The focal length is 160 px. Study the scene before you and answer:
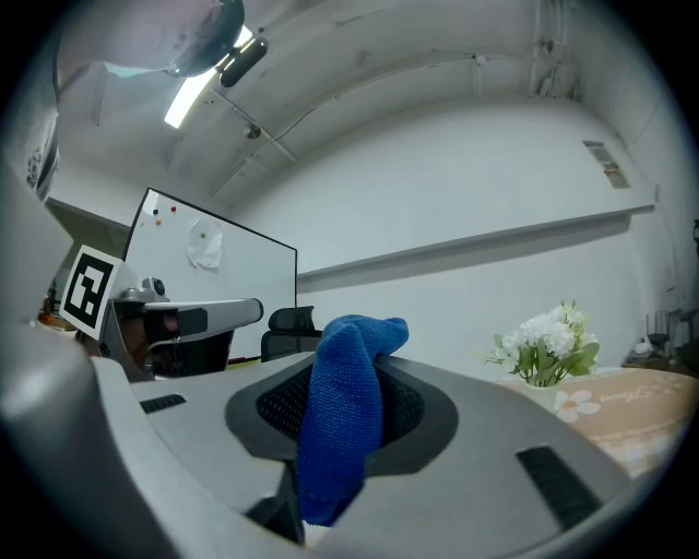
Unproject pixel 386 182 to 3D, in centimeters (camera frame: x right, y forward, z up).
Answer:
(31.4, 122.2, 74.3)

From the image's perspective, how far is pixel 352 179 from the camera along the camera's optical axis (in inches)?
54.86

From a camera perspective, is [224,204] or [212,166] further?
[224,204]

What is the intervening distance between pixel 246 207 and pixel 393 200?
7.830 ft

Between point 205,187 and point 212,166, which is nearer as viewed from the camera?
point 212,166

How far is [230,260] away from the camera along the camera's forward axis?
0.901 m

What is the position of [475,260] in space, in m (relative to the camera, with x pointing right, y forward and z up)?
(0.865, 0.945, 0.092)

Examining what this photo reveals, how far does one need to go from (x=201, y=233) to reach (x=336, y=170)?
4.395 ft

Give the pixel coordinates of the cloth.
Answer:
(347, 411)

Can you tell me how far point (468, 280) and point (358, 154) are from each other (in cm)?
149.6

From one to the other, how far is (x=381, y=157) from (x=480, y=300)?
1404mm

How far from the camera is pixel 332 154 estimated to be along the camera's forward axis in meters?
1.620

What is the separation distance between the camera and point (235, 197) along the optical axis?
2456 mm

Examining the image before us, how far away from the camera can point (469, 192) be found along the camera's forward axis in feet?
2.961

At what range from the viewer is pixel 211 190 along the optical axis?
7.652 ft

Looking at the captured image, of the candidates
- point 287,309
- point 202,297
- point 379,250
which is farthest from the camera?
point 379,250

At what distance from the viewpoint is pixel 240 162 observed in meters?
1.936

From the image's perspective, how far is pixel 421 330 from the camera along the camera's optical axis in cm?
102.6
